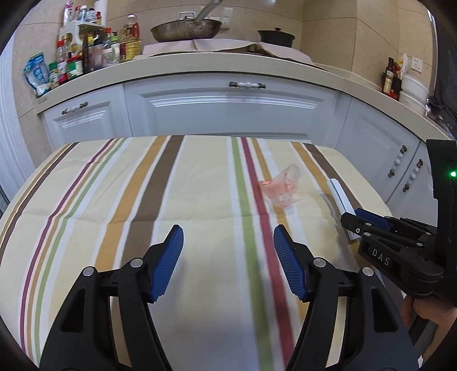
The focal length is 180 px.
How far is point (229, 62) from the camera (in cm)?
42.4
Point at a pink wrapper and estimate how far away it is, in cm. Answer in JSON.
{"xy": [281, 188], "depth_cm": 22.8}
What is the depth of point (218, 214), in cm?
19.8
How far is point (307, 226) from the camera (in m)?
0.19
